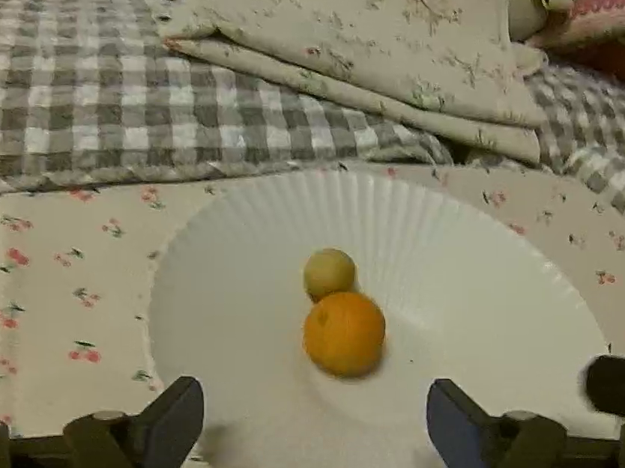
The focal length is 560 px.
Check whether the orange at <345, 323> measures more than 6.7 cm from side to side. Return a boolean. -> false
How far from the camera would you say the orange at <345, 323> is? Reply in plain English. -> In camera coordinates, the orange at <345, 323> has a depth of 24.5 cm.
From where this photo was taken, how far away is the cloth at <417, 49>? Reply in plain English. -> From where the picture was taken, the cloth at <417, 49> is about 47.2 cm away.
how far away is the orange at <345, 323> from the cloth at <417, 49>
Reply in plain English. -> The distance separating the cloth at <417, 49> and the orange at <345, 323> is roughly 32.3 cm.
